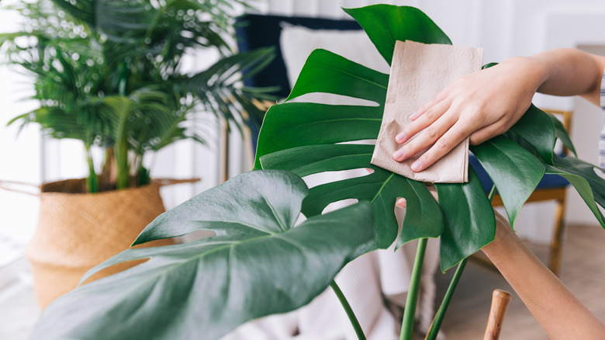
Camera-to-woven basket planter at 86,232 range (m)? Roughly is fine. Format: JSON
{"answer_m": 1.6}
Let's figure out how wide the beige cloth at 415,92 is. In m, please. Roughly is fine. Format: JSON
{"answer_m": 0.1}
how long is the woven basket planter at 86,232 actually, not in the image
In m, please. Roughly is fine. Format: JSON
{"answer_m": 0.4}
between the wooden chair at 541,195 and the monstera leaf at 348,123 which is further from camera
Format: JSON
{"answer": "wooden chair"}
